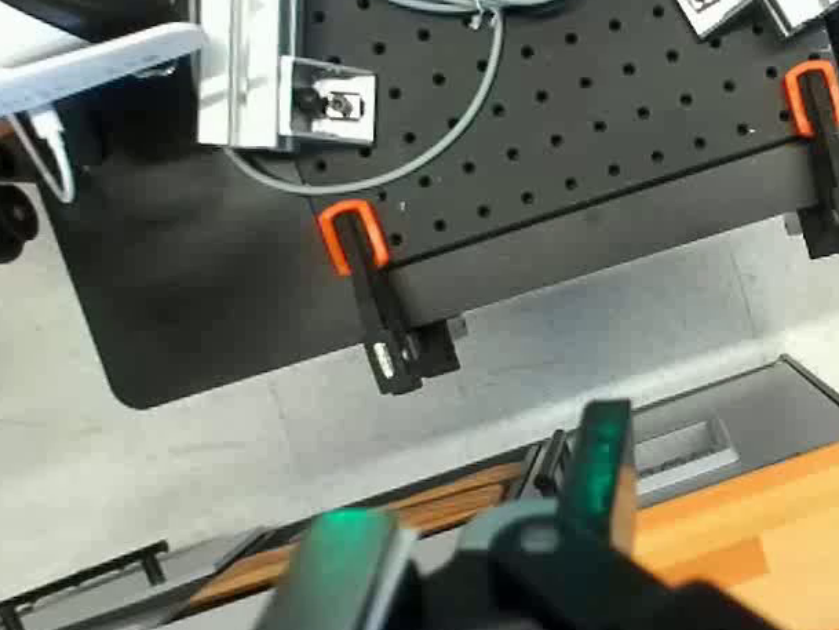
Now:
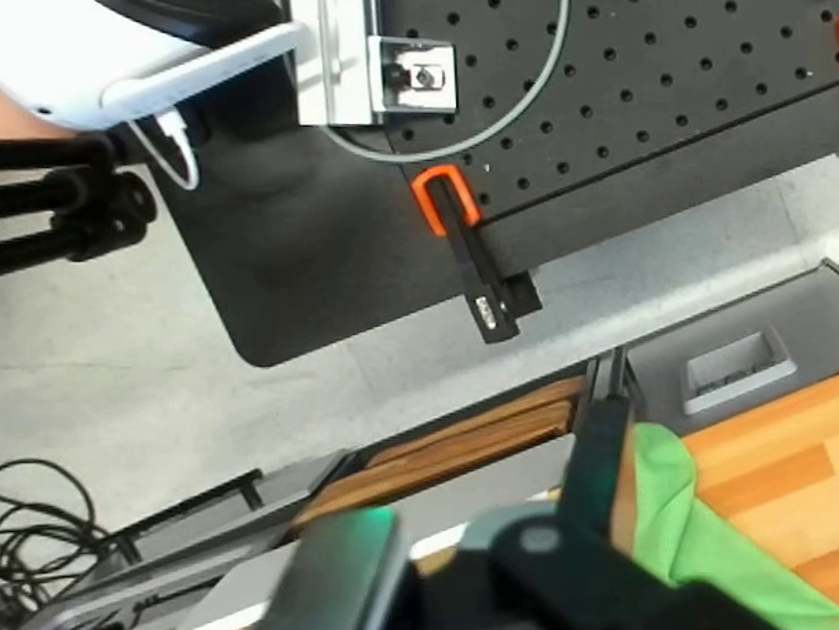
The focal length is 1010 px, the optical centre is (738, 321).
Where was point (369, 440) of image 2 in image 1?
[292, 518]
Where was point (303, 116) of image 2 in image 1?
[203, 134]
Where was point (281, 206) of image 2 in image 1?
[176, 234]
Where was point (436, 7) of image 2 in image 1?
[361, 35]
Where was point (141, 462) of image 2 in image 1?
[43, 529]
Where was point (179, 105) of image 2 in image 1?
[58, 106]
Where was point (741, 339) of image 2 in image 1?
[687, 427]
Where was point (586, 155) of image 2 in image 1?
[509, 200]
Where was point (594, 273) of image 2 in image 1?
[543, 356]
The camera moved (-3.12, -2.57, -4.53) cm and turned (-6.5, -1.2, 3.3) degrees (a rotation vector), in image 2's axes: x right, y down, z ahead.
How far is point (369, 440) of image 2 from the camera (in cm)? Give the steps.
In image 1: (292, 518)
Lens distortion: small
Corrected for the turn = (292, 518) rotated by (6.5, 1.2, -3.3) degrees = (333, 424)
Shift in x = 333 − 369 = -36 px
Pixels from centre = 333 − 738 = -405 px
Depth = (focal length × move right − pixels from centre × move ahead) / shift = (1010 × (-3.12) − (-405) × (-4.53)) / (-36) = (-3151.2 − 1834.65) / (-36) = -4985.85 / (-36) = 138.5 cm
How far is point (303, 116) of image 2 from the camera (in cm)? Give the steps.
In image 1: (203, 134)
Lens distortion: small
Corrected for the turn = (203, 134) rotated by (6.5, 1.2, -3.3) degrees = (203, 47)
Shift in x = 203 − 303 = -100 px
Pixels from centre = 203 − 738 = -535 px
Depth = (focal length × move right − pixels from centre × move ahead) / shift = (1010 × (-3.12) − (-535) × (-4.53)) / (-100) = (-3151.2 − 2423.55) / (-100) = -5574.75 / (-100) = 55.7 cm
